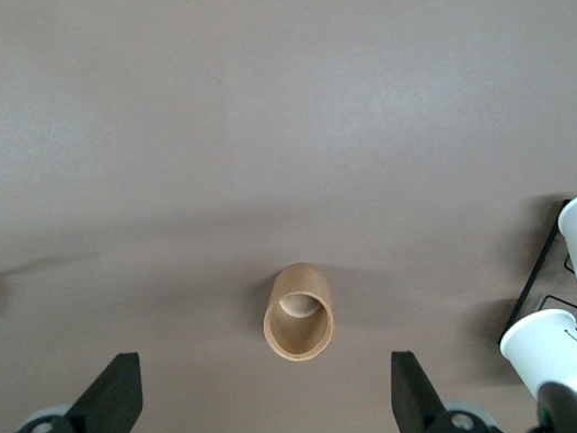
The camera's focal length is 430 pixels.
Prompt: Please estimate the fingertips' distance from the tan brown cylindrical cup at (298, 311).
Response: Measured from the fingertips, the tan brown cylindrical cup at (298, 311) is 43.5 centimeters away.

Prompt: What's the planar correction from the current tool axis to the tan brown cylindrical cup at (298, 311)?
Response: Aligning the claw with the tan brown cylindrical cup at (298, 311) in the gripper's frame takes 2.1 centimeters right and 14.2 centimeters down.

